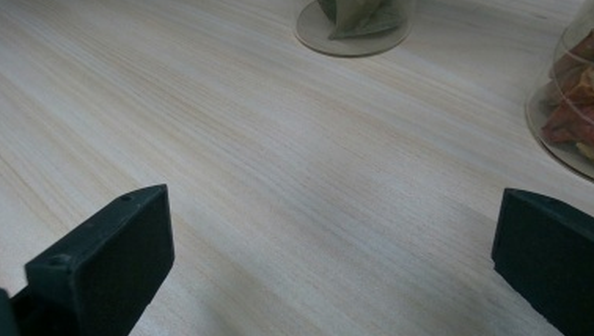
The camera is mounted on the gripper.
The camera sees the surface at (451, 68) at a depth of 16 cm.
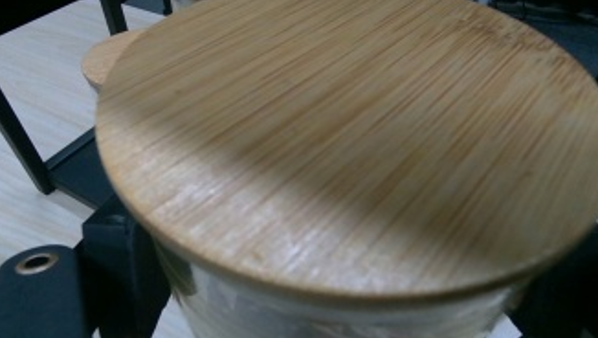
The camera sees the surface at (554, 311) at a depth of 8 cm.
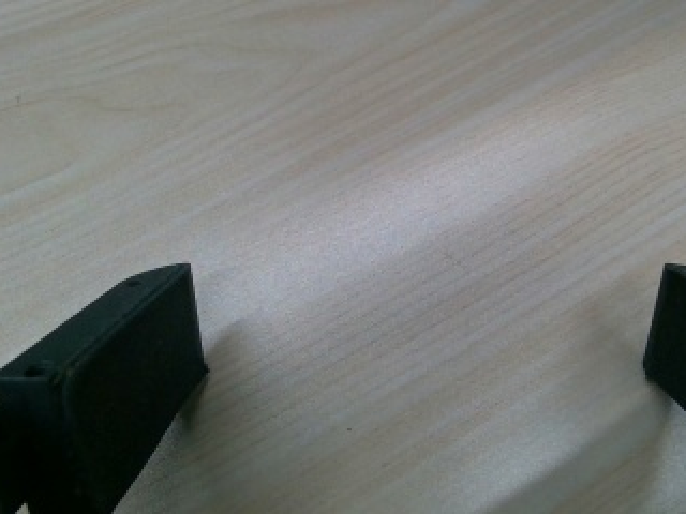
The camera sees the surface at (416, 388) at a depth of 10 cm.
